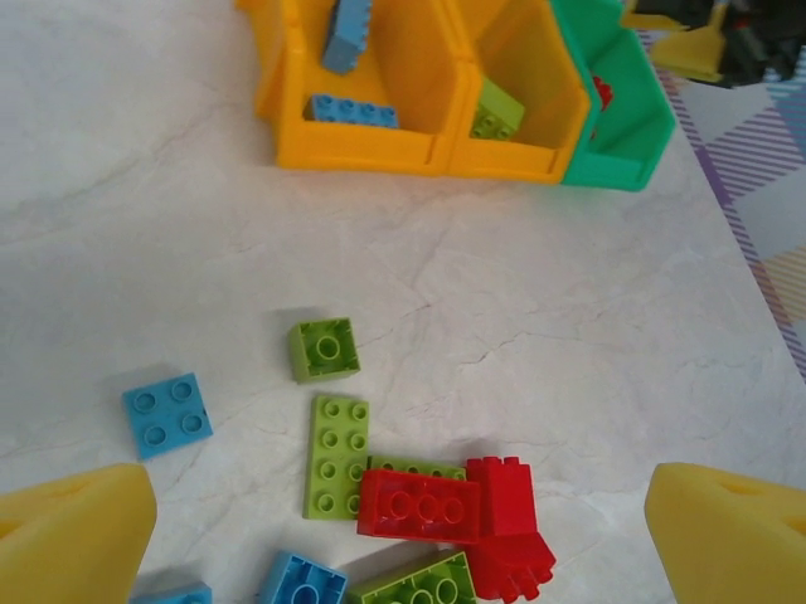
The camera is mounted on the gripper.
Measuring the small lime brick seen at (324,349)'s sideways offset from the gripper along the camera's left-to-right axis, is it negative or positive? negative
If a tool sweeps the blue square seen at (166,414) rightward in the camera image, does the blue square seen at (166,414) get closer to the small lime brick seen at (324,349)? yes
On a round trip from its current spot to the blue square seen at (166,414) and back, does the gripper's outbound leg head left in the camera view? yes
